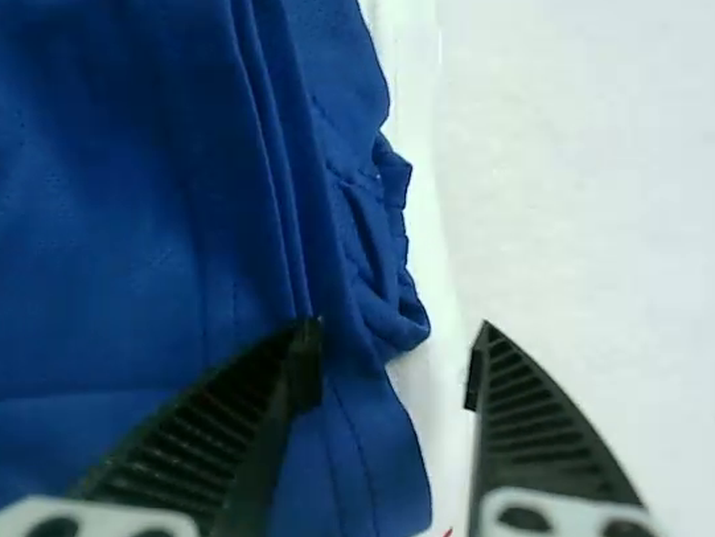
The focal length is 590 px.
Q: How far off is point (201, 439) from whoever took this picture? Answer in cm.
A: about 9.5 centimetres
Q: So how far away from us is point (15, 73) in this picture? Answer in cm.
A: about 14.2 centimetres
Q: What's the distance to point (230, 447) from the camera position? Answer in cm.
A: about 9.5 centimetres
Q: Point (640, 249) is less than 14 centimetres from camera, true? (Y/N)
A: N
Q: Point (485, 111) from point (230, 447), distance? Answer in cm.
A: about 16.8 centimetres
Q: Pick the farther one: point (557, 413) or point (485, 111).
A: point (485, 111)
